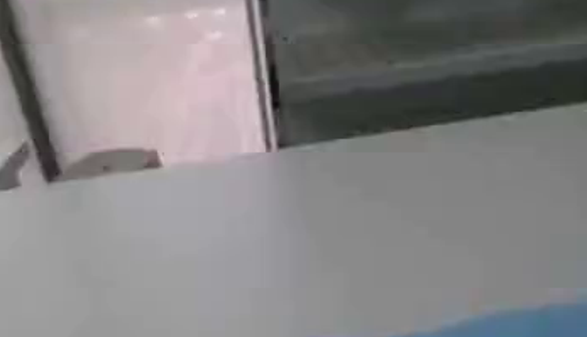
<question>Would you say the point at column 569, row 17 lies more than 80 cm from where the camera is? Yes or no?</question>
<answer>yes</answer>
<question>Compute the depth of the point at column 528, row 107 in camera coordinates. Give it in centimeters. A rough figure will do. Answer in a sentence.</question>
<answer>Measured from the camera, the point at column 528, row 107 is 155 cm away.</answer>
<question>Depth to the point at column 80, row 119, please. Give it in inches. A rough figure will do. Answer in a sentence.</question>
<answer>Measured from the camera, the point at column 80, row 119 is 67 in away.</answer>
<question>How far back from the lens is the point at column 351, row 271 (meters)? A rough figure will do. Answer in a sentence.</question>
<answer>From the viewpoint of this photo, the point at column 351, row 271 is 0.38 m away.</answer>
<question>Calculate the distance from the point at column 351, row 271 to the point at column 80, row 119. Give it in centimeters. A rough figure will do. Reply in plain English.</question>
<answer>Straight-line distance, the point at column 351, row 271 to the point at column 80, row 119: 151 cm.</answer>
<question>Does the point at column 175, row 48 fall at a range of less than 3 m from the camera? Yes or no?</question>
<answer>yes</answer>
